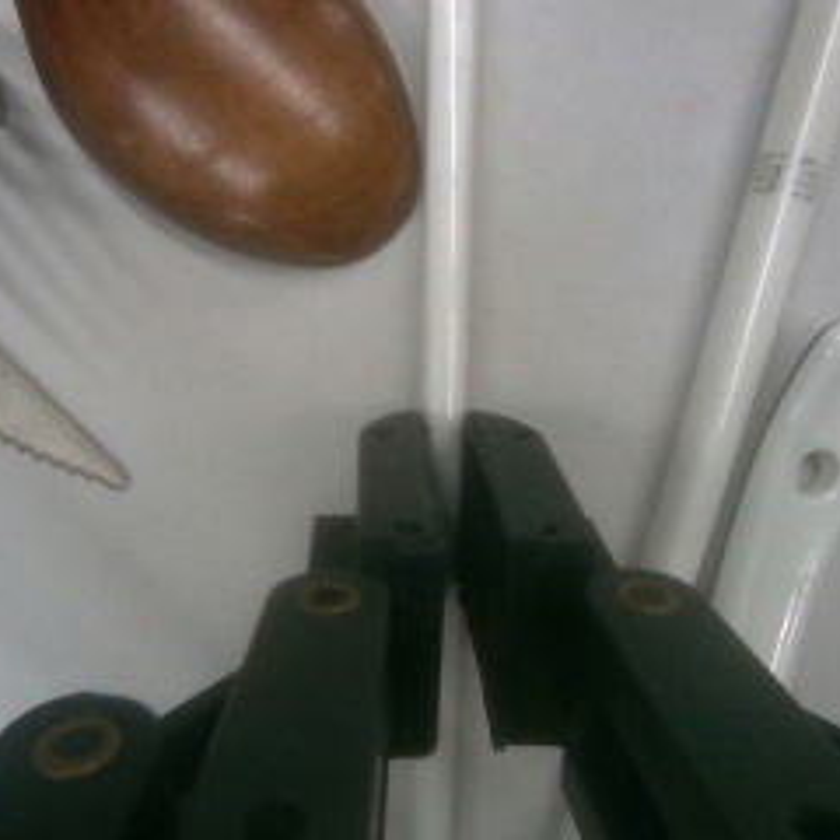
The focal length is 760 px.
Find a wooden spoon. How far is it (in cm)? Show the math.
Location: (232, 99)
Edge pixels: (75, 133), (414, 133)
Size in the image = 414 − 75 = 339 px
True size ≈ 4.6 cm
Depth = focal length × true size / size in the image = 760 × 4.6 / 339 = 10.3 cm
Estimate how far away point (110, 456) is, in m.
0.116
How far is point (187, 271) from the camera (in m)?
0.112
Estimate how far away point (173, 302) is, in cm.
11.3
